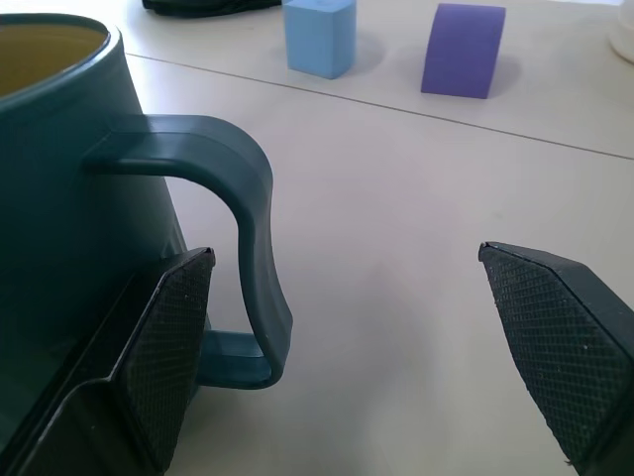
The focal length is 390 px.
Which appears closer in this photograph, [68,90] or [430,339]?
[68,90]

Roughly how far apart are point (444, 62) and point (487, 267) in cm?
23.4

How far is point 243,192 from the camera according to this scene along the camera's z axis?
0.073m

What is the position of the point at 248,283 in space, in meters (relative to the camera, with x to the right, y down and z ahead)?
(-0.014, 0.010, 0.085)

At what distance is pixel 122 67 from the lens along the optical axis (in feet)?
0.247

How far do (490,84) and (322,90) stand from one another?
0.428 ft

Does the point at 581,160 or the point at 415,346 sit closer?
the point at 415,346

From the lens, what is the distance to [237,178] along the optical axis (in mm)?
74

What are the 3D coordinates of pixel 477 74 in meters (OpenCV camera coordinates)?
(0.119, -0.117, 0.279)

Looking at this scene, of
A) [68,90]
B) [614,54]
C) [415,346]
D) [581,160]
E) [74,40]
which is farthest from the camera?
[614,54]

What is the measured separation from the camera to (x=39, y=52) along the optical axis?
94 millimetres

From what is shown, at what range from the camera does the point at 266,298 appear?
94 millimetres

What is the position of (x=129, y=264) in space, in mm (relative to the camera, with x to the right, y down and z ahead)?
(-36, 5, 76)

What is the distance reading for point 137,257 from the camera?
79 mm

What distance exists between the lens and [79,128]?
67mm

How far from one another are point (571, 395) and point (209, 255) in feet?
0.261

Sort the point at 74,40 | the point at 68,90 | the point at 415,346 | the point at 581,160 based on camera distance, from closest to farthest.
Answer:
1. the point at 68,90
2. the point at 74,40
3. the point at 415,346
4. the point at 581,160

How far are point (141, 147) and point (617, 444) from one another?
9.2 cm

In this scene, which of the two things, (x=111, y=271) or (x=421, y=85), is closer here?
(x=111, y=271)

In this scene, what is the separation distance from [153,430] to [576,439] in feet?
0.229

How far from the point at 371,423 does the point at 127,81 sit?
115mm

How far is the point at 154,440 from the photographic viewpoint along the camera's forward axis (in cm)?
6.2

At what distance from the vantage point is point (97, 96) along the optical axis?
0.224ft
